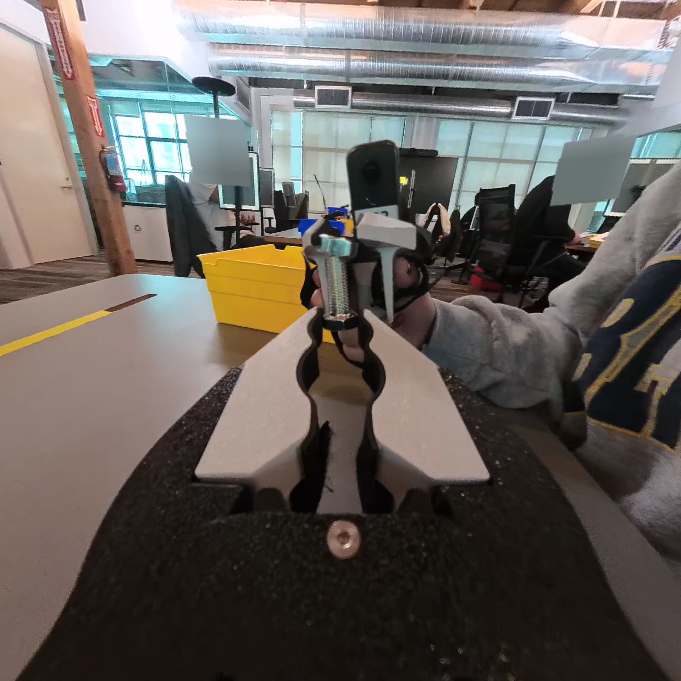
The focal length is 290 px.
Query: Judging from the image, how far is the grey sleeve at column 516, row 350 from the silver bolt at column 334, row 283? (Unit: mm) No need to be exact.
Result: 231
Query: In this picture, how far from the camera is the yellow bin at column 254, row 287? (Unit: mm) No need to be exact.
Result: 397
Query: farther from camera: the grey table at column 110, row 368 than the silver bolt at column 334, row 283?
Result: Yes
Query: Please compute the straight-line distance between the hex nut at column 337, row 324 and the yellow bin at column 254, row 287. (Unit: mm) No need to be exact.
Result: 296
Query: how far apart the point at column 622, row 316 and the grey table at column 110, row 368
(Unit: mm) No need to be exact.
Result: 490
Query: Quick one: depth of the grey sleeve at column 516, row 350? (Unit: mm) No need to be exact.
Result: 278
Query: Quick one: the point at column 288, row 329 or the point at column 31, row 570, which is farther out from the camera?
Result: point at column 31, row 570
